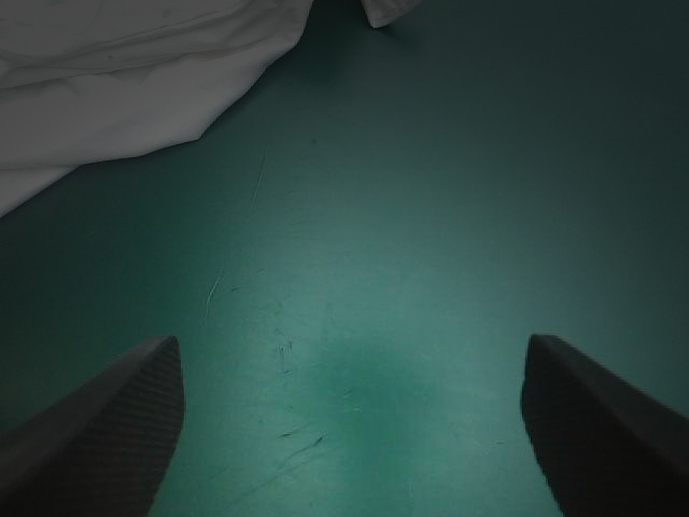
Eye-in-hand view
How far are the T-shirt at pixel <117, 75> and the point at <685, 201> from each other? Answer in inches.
Just about 15 inches.
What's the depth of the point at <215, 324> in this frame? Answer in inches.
Close to 13 inches.
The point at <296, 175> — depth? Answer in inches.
Roughly 13 inches from the viewpoint.
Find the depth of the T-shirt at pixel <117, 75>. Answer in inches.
Roughly 14 inches from the viewpoint.
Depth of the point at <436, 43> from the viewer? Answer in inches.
Close to 14 inches.
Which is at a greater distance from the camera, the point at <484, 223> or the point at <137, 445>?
Probably the point at <484, 223>.
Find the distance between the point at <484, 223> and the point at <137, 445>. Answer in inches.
Best guess: 11 inches.
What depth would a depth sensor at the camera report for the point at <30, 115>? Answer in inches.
Depth: 14 inches.
